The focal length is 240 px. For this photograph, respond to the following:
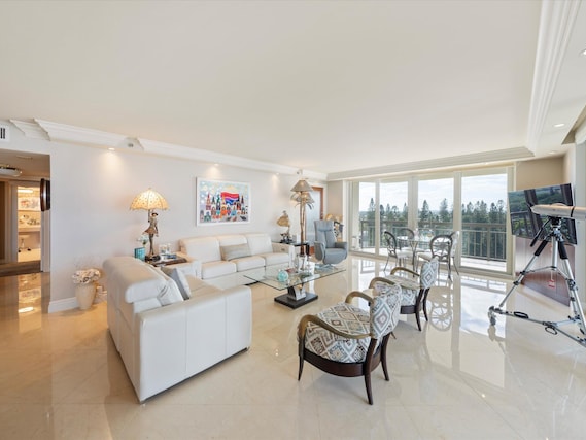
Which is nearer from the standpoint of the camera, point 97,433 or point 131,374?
point 97,433

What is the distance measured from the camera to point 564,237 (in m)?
2.80

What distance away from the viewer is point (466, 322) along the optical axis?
9.84ft

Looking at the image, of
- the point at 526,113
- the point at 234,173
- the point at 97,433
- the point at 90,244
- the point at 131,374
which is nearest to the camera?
the point at 97,433

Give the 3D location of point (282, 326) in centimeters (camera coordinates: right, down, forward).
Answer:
(-12, 124, 286)

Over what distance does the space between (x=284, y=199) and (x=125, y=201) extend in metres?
3.52

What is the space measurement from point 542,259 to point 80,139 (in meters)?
7.11

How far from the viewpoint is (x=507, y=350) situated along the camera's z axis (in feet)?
7.88

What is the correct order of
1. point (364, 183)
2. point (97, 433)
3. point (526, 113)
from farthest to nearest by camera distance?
point (364, 183) > point (526, 113) > point (97, 433)

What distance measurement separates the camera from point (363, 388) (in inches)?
75.3

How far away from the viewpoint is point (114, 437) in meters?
1.47

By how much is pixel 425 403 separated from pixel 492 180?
514 cm

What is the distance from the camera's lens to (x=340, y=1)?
1.30 meters

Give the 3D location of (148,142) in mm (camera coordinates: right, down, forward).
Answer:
(-2240, -1200, 3746)

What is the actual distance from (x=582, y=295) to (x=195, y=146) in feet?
19.3

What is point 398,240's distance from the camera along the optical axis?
5.72 meters

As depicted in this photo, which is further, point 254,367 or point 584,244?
point 584,244

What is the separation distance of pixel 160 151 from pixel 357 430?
13.9 ft

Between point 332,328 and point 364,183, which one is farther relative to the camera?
point 364,183

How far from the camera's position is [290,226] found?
6527 millimetres

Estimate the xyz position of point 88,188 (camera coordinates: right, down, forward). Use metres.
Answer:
(-2.95, -0.46, 3.45)

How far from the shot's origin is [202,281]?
2806mm

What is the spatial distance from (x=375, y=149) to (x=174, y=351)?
421cm
